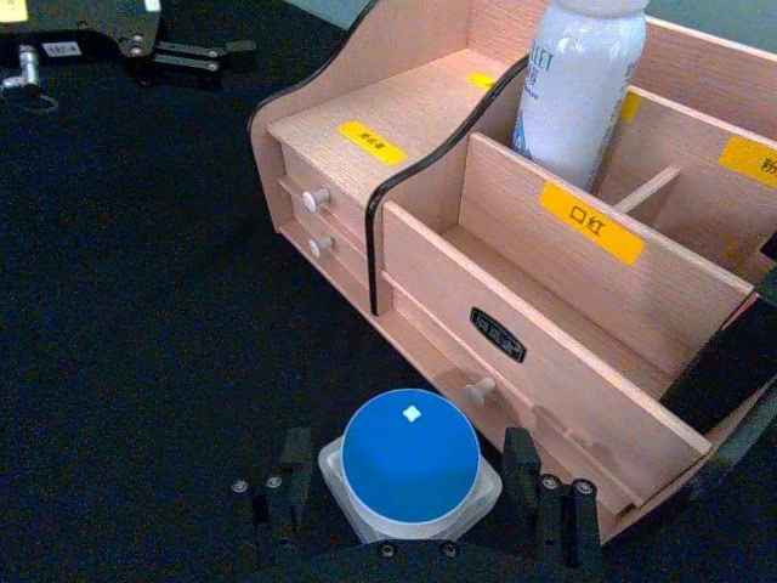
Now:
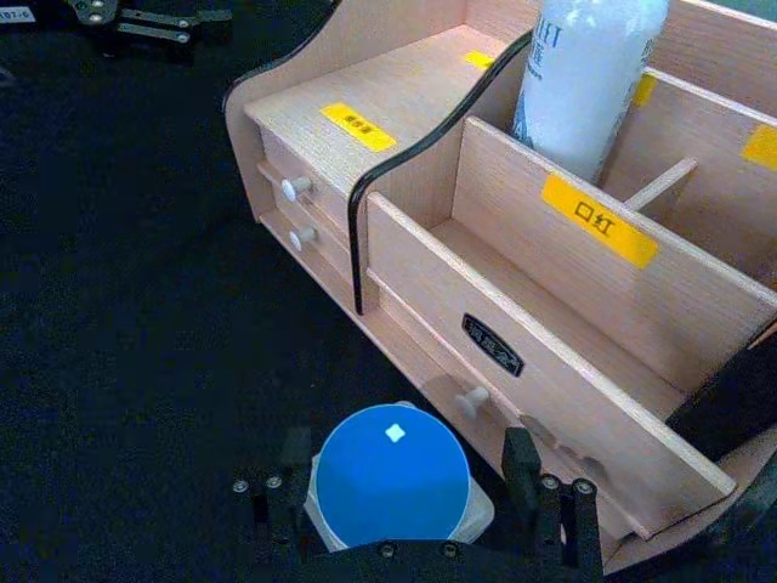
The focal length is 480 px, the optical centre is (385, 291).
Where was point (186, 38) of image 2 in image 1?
[215, 66]
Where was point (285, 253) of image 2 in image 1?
[304, 260]
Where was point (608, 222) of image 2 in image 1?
[600, 224]
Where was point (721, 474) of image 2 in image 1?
[702, 439]
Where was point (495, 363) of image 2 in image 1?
[501, 352]
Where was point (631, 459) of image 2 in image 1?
[623, 431]
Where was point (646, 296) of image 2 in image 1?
[636, 290]
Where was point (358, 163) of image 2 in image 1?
[373, 175]
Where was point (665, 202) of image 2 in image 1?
[652, 205]
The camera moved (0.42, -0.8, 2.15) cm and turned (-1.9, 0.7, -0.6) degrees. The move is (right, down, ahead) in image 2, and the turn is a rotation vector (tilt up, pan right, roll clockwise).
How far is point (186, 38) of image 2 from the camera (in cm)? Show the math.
Match in image 1: (215, 66)
Lens distortion: small
Corrected for the turn = (215, 66) rotated by (1.9, -0.7, 0.6) degrees = (208, 43)
Disparity in x = 208 − 186 = 22 px
Pixels from centre = 208 − 385 = -177 px
Depth = (focal length × move right − pixels from centre × move ahead) ÷ disparity = (480 × 0.42 − (-177) × 2.15) ÷ 22 = (201.6 − (-380.55)) ÷ 22 = 582.15 ÷ 22 = 26.5 cm
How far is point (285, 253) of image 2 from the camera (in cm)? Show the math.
Match in image 1: (304, 260)
Lens distortion: small
Corrected for the turn = (304, 260) rotated by (1.9, -0.7, 0.6) degrees = (298, 243)
Disparity in x = 298 − 285 = 13 px
Pixels from centre = 298 − 385 = -87 px
Depth = (focal length × move right − pixels from centre × move ahead) ÷ disparity = (480 × 0.42 − (-87) × 2.15) ÷ 13 = (201.6 − (-187.05)) ÷ 13 = 388.65 ÷ 13 = 29.9 cm
